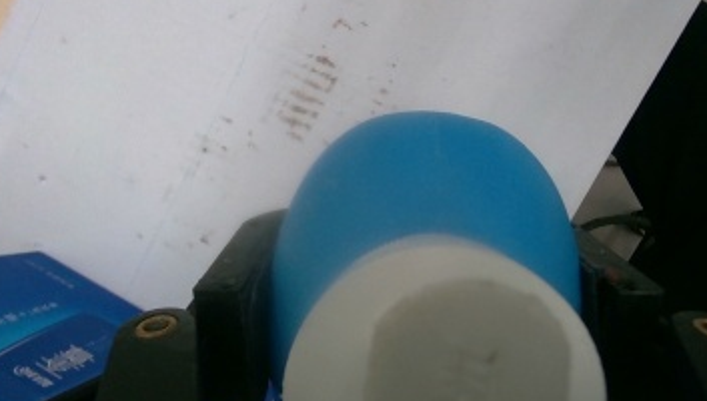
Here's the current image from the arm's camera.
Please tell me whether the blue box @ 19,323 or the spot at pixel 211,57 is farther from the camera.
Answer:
The spot at pixel 211,57.
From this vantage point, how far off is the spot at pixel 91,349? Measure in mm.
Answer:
The spot at pixel 91,349 sits about 295 mm away.
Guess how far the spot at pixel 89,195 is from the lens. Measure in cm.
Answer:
38.2 cm.
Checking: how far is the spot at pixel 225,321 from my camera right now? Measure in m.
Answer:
0.071 m or so.
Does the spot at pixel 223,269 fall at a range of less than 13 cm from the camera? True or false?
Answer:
true
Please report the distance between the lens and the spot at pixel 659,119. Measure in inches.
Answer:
18.3 in, roughly.
